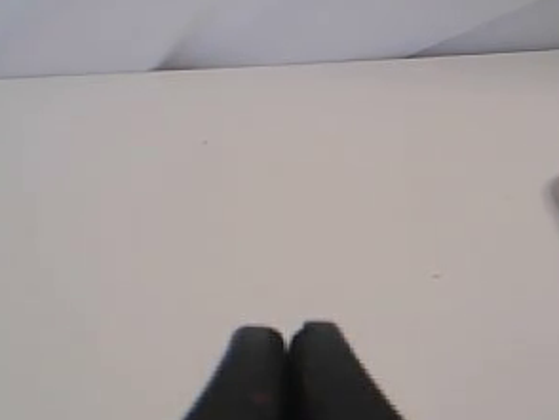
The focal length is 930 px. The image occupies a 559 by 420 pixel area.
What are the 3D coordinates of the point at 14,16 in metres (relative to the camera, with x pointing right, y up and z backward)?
(-0.186, 0.136, -0.655)

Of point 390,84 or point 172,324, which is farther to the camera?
point 390,84

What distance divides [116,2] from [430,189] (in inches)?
10.58

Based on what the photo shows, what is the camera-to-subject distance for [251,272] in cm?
47.0

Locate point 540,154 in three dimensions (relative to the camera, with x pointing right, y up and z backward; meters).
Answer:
(0.153, 0.032, -0.546)

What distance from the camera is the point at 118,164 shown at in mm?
571

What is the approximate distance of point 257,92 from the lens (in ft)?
2.116

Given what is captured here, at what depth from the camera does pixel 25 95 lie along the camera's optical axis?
66.5 cm

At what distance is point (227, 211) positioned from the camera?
0.518 metres

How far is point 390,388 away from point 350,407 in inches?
12.07

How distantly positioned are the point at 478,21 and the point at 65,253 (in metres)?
0.336

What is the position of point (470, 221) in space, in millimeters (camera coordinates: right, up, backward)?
(101, -6, -496)

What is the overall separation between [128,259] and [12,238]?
72 millimetres

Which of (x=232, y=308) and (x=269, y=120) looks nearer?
(x=232, y=308)

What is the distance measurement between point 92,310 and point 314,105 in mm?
234

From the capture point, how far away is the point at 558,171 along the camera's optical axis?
20.85 inches

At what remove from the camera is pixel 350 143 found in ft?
1.885

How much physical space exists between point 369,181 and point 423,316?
122 mm

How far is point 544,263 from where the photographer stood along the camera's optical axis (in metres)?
0.461

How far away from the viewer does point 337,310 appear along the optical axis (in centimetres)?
44.1
